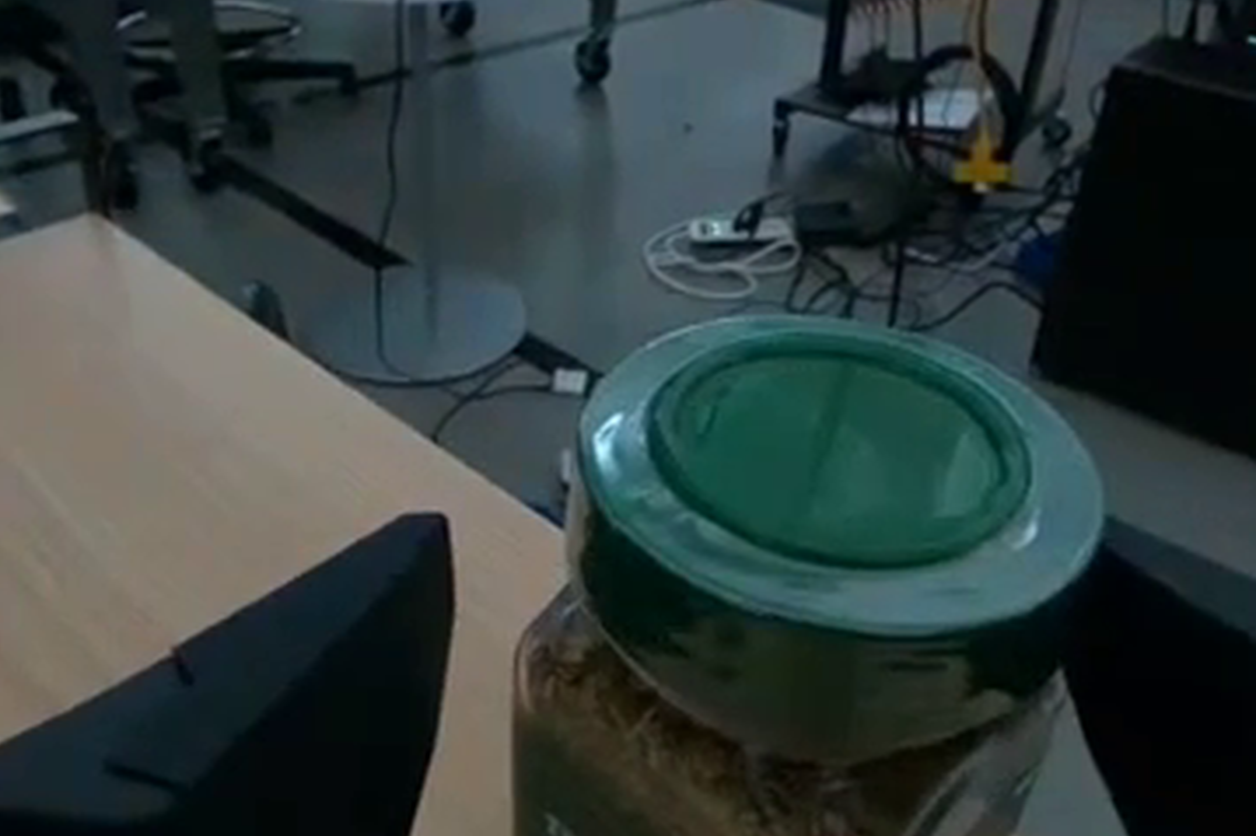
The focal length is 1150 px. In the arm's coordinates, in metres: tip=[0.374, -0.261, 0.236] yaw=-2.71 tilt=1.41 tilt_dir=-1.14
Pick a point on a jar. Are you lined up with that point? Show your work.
Jar: pixel (809, 648)
Where the gripper would land, going straight down: (754, 563)
Gap right in the image ≈ 0.000 m
Gap up in the image ≈ -0.026 m
Image right, in the arm's axes = (cos(yaw), sin(yaw)) = (cos(-2.71), sin(-2.71)) = (-0.908, -0.418)
Image up, in the arm's axes = (-sin(yaw), cos(yaw)) = (0.418, -0.908)
Move = gap right × image right + gap up × image up = 0.000 × (-0.908, -0.418) + (-0.026) × (0.418, -0.908) = (-0.011, 0.024) m
Target = tip + move = (0.374, -0.261) + (-0.011, 0.024) = (0.363, -0.237) m
Length of the move = √((-0.011)² + 0.024²) = 0.026 m
Lined up (within 0.02 m)? 0.026 ≥ 0.02, so no
